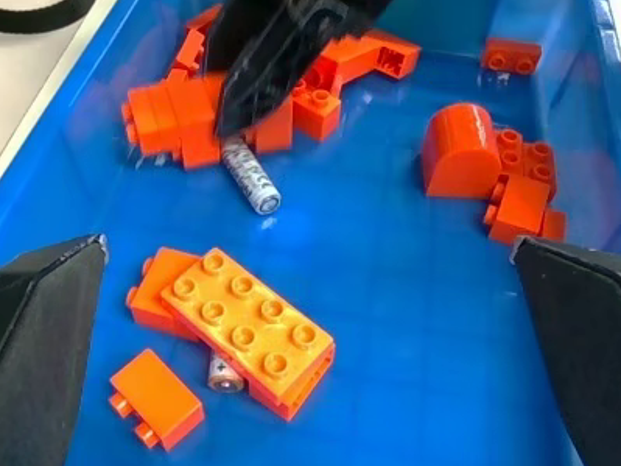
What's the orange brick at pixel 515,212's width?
Approx. 0.9 inches.
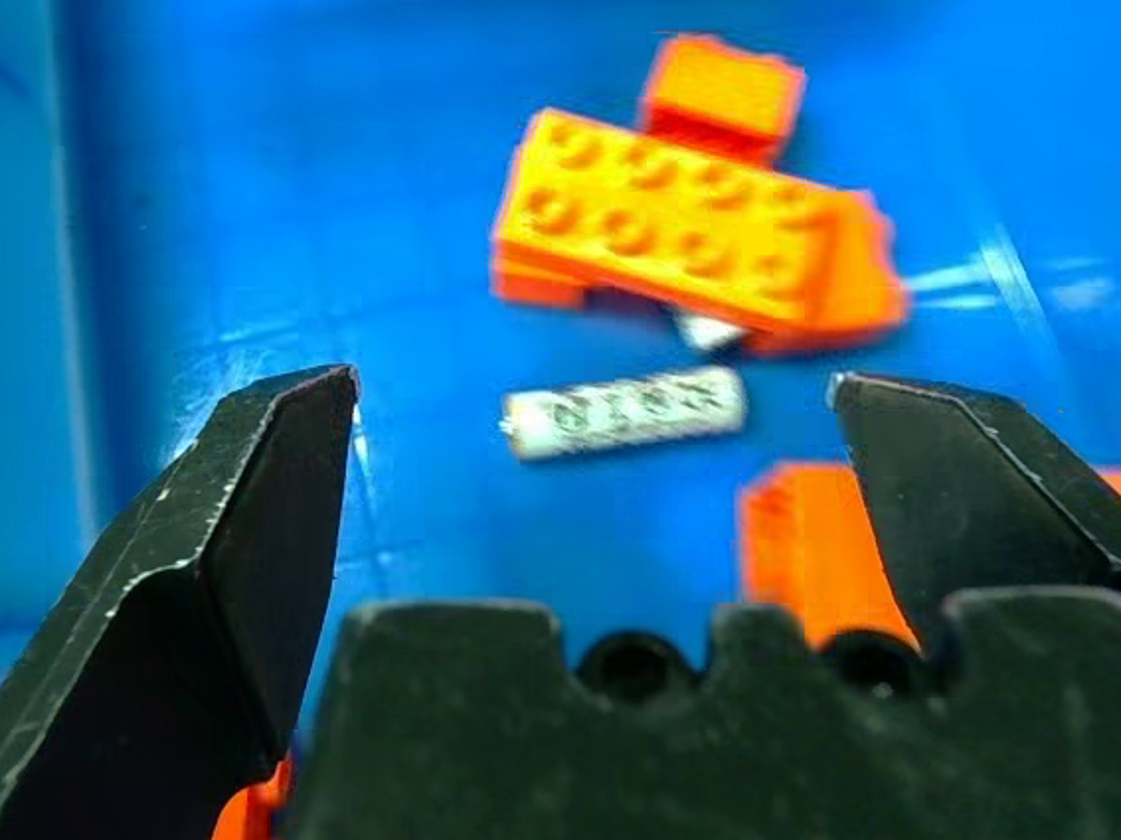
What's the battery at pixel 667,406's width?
Approx. 0.5 inches.
